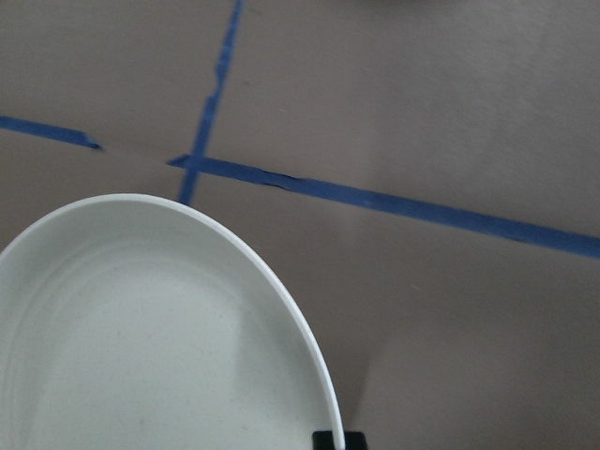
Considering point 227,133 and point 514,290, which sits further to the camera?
point 227,133

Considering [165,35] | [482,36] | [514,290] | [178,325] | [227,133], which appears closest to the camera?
[178,325]

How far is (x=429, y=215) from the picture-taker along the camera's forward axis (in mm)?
237

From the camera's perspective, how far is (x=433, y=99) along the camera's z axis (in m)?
0.247

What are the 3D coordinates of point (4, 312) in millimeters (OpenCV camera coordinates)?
(-146, 44, 212)

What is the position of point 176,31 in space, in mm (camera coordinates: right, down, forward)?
(-87, -134, 302)

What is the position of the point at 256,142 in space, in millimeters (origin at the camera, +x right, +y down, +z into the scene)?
(-28, -50, 271)

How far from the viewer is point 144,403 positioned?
0.657ft

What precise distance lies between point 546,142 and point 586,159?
2.1 centimetres

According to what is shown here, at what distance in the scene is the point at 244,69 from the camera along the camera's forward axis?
0.928 feet

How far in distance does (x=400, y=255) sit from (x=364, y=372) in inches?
2.58

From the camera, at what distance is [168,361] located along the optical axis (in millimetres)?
199

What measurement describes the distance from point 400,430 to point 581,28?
235mm

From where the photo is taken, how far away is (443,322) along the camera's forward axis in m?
0.227

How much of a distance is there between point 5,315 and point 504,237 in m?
0.255

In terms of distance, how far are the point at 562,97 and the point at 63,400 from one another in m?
0.301

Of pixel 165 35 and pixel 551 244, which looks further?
pixel 165 35

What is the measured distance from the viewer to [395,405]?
0.735 feet

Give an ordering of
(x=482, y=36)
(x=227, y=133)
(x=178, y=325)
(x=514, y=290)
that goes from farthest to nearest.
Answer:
(x=227, y=133)
(x=482, y=36)
(x=514, y=290)
(x=178, y=325)

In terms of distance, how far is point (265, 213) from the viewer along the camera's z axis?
0.856 feet

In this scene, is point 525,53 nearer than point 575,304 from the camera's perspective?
No

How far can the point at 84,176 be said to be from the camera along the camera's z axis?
0.985 ft

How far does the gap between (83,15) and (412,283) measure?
311mm
